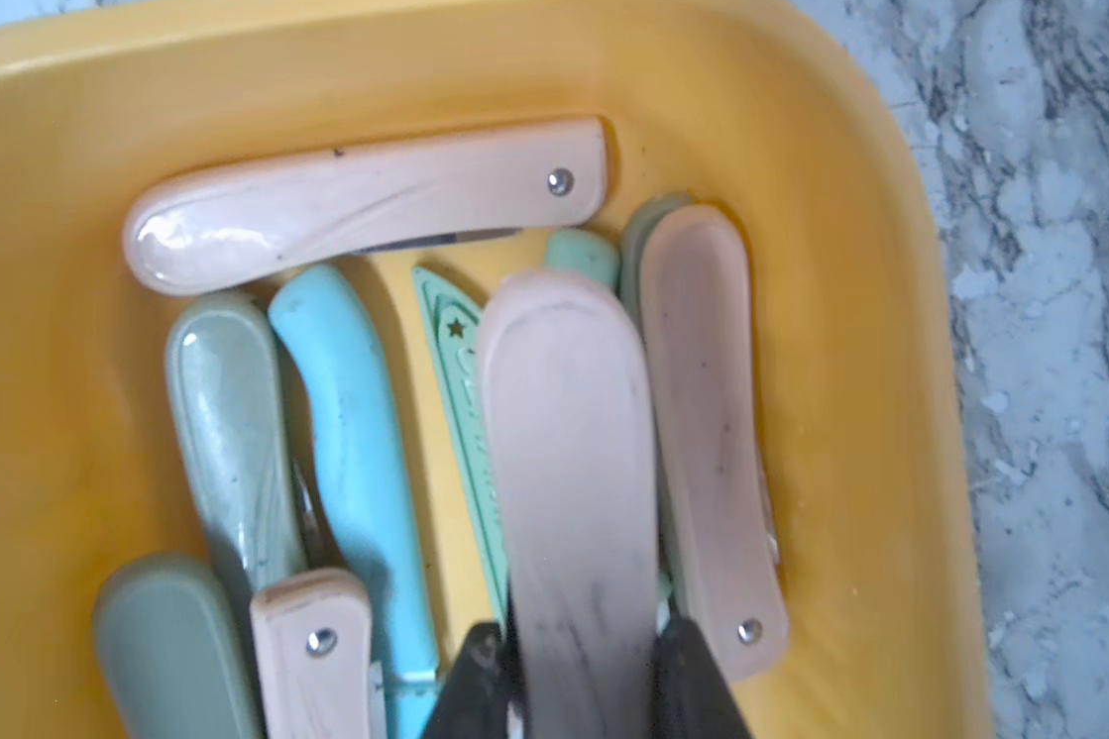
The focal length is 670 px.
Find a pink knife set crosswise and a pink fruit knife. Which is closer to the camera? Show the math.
Pink knife set crosswise: pixel (370, 201), depth ~ 13.7 cm
Pink fruit knife: pixel (571, 464), depth ~ 8.4 cm
Comparison: 8.4 < 13.7
Answer: pink fruit knife
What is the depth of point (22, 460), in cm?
11.9
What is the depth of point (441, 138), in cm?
14.1
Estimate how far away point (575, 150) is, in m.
0.143
